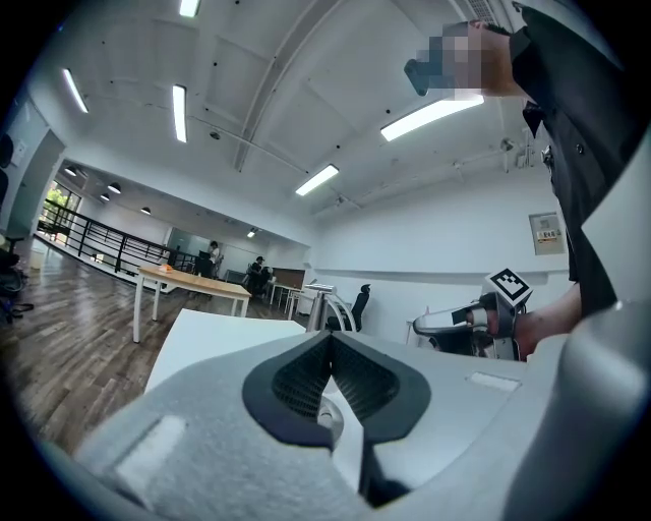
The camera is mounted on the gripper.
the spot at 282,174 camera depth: 337 centimetres
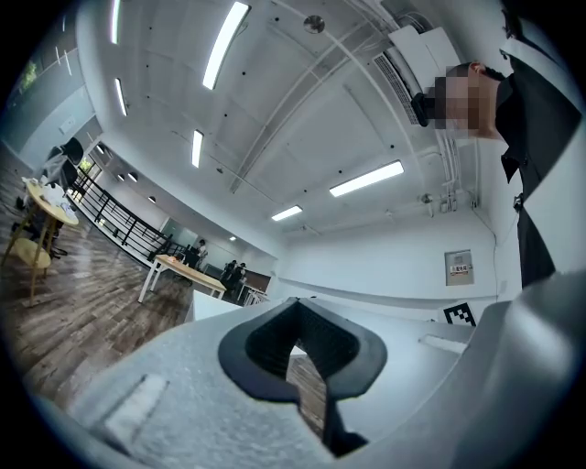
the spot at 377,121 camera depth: 150 centimetres
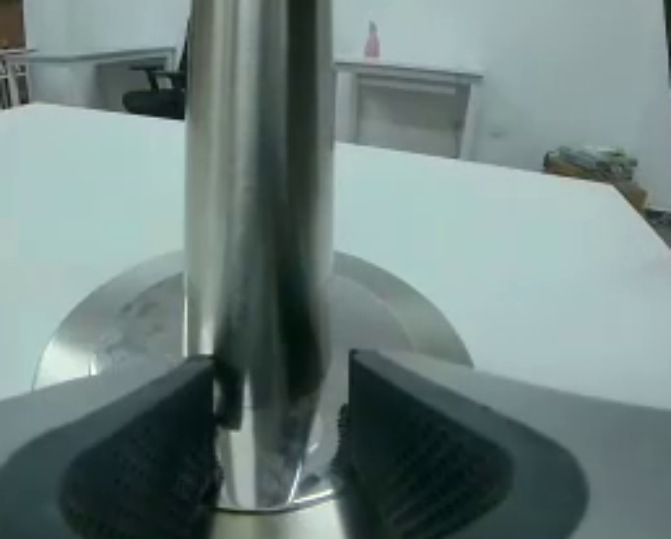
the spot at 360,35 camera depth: 221 centimetres
